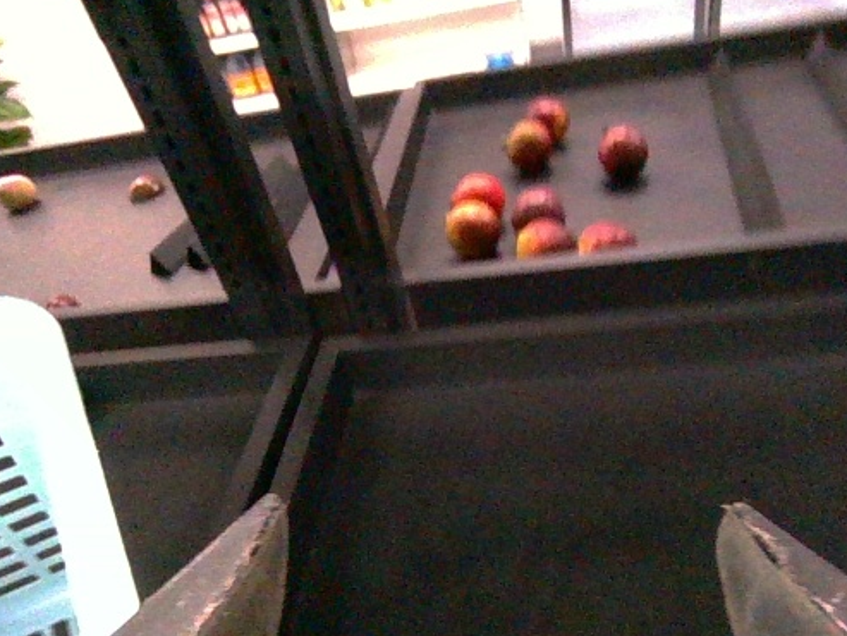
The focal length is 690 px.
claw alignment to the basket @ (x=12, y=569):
left 251 mm, down 215 mm
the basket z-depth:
378 mm
